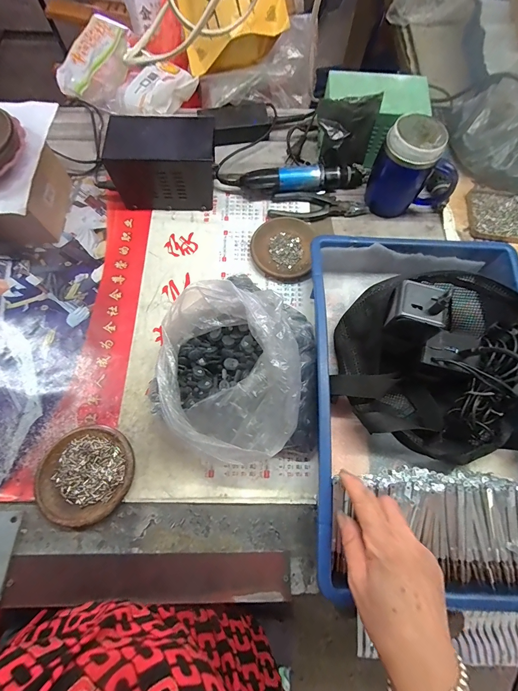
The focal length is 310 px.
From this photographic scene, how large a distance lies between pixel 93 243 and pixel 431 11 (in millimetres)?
898

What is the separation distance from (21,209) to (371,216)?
526mm

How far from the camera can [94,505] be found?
37.8cm

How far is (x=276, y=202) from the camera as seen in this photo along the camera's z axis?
549mm

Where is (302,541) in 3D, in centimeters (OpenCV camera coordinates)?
(5.3, 23.8, 37.9)

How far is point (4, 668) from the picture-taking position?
0.218 m

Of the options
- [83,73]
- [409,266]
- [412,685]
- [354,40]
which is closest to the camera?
[412,685]

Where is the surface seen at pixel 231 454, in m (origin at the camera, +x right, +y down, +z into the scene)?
(-0.032, 0.124, 0.356)

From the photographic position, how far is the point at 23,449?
0.406 m

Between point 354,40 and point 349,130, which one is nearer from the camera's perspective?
point 349,130

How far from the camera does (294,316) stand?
1.356 ft

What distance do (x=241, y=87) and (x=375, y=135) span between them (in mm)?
284

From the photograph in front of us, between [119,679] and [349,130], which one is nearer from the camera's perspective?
[119,679]

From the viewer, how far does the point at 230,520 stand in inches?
15.25

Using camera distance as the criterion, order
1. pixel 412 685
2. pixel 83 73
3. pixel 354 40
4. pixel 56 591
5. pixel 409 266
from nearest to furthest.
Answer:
pixel 412 685 → pixel 56 591 → pixel 409 266 → pixel 83 73 → pixel 354 40

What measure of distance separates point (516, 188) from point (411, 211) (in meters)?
0.176

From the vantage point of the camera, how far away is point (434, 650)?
223 mm

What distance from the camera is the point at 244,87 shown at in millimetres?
599

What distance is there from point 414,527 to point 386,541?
89 mm

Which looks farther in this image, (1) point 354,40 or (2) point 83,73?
(1) point 354,40

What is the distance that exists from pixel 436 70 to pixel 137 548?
1032 mm

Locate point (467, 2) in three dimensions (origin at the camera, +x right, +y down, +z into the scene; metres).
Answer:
(0.454, -0.746, 0.683)

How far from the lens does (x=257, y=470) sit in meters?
0.406
